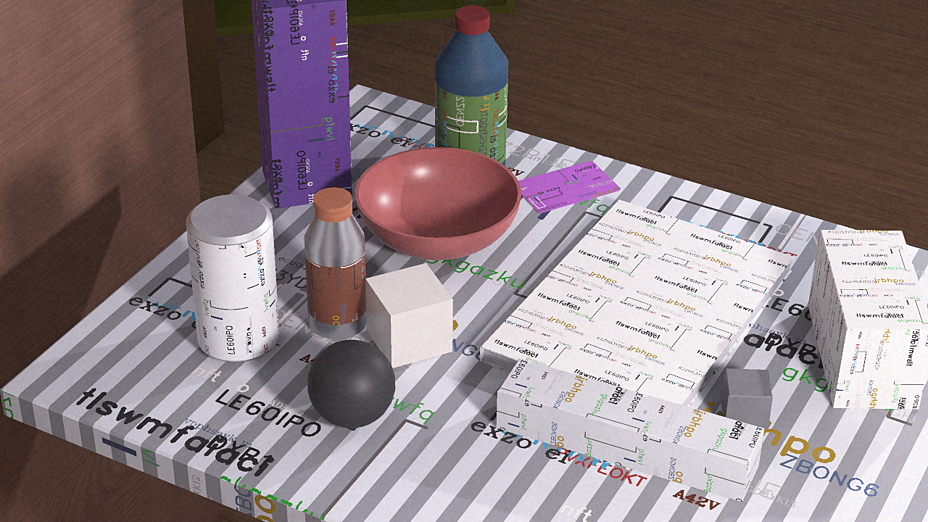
[INFO] depth difference (the bottle at (472, 88) farther than the box at (630, 428)): 26 centimetres.
[INFO] depth difference (the bowl at (438, 201) farther than the block at (747, 396)): 25 centimetres.
[INFO] depth difference (point (723, 182) farther than point (691, 267)): 138 centimetres.
[INFO] distance camera to point (86, 74): 174 centimetres.
[INFO] point (739, 315) camera distance: 146 centimetres.
[INFO] camera depth of point (760, 457): 133 centimetres.
